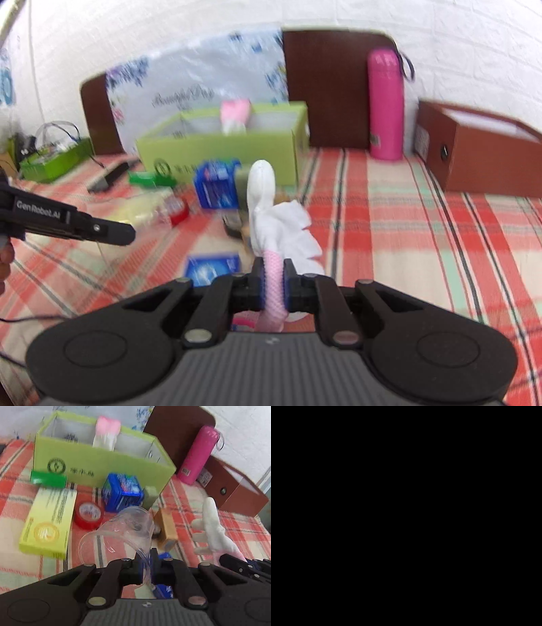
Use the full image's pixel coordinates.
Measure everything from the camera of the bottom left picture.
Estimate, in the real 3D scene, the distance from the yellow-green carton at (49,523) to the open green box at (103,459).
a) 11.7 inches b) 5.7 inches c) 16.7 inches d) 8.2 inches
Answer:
b) 5.7 inches
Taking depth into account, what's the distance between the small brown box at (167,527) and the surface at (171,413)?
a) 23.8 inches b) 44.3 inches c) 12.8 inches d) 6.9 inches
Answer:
c) 12.8 inches
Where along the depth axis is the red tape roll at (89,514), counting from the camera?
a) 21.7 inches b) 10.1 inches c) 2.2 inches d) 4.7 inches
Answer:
b) 10.1 inches
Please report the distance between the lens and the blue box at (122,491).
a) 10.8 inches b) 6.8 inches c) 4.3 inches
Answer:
a) 10.8 inches
